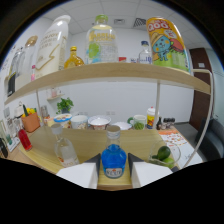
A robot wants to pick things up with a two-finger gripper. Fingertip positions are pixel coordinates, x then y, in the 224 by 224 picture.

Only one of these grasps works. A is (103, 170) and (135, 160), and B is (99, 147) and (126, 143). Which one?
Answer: B

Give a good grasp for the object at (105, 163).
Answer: [[100, 149], [126, 148]]

